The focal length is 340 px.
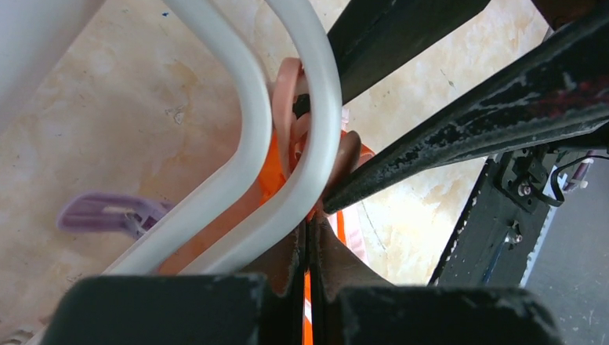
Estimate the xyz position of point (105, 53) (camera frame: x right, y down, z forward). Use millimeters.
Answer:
(-117, -70, 198)

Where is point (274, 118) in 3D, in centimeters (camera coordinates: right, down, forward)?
(-0.6, -1.0, 6.3)

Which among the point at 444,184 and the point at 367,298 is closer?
the point at 367,298

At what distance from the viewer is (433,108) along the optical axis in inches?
12.15

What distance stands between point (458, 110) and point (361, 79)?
0.034 m

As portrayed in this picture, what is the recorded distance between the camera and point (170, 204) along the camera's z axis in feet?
0.717

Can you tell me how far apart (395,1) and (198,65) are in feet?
0.610

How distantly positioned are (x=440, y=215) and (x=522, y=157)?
12.2cm

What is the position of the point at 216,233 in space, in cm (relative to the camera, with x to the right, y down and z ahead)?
(-5.6, 3.9, 21.8)

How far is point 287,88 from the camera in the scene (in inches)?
2.39

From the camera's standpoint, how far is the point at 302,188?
0.067 meters

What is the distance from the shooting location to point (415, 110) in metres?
0.299

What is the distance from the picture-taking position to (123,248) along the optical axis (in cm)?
20.7

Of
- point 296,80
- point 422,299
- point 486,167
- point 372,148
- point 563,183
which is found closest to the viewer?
point 422,299

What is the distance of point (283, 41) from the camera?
24.4 cm

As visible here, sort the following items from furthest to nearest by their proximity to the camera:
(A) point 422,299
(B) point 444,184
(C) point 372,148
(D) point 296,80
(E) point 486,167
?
(E) point 486,167
(B) point 444,184
(C) point 372,148
(D) point 296,80
(A) point 422,299

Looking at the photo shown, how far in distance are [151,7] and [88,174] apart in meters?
0.107

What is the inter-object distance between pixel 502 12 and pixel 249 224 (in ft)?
1.263

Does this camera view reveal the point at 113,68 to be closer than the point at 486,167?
Yes

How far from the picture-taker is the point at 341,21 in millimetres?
67

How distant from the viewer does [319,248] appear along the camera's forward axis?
9.7 cm

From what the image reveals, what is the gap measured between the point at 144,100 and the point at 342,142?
0.173m

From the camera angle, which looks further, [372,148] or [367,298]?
[372,148]
